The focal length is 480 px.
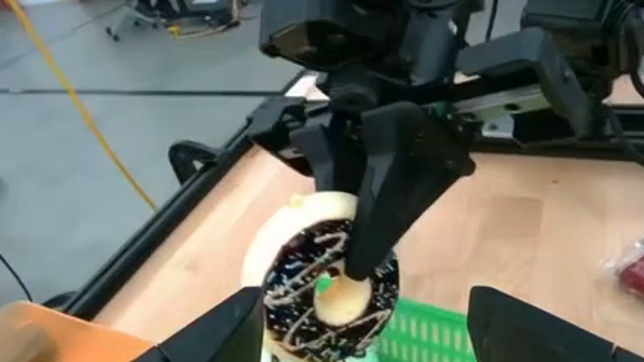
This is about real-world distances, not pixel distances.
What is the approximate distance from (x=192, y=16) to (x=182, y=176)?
13.981ft

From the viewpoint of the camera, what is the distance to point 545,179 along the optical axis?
0.445 m

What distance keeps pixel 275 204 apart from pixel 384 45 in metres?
0.297

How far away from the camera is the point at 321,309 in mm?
209

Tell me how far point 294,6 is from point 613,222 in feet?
1.058

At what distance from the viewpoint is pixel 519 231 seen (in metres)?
0.398

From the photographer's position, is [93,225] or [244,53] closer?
[93,225]

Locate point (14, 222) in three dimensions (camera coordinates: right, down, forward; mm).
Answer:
(-1526, 206, 2338)

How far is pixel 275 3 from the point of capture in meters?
0.219

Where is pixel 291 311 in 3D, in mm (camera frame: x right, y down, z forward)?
(-13, 56, 203)

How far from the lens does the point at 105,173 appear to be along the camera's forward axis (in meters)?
2.552

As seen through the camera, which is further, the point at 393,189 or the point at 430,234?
the point at 430,234

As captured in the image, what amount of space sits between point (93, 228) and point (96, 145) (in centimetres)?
89.2

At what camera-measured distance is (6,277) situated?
1.984 metres

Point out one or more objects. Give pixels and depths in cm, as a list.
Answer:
- chocolate-iced doughnut (330, 296): 21.2 cm

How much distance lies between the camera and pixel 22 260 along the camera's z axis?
205.1 centimetres

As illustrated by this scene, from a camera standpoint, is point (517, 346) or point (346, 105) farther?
point (346, 105)

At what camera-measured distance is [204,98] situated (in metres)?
3.099
